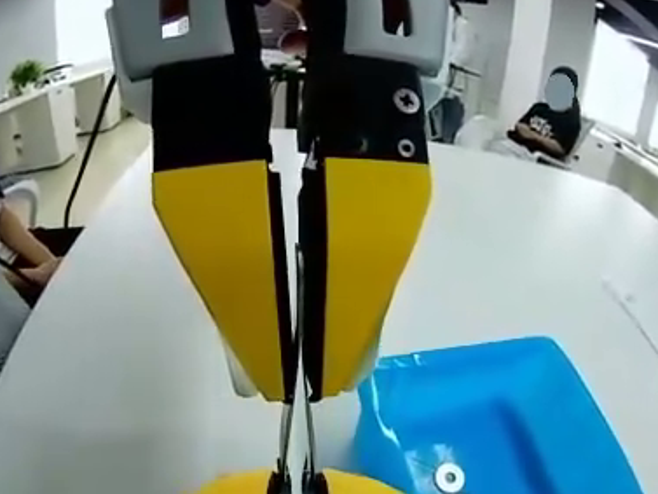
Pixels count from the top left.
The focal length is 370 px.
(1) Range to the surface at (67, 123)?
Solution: 2.545 meters
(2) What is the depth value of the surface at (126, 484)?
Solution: 0.130 meters
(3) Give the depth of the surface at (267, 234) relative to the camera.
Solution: 0.063 meters
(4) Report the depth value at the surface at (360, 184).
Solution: 0.065 meters
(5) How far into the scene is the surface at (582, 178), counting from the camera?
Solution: 0.764 meters
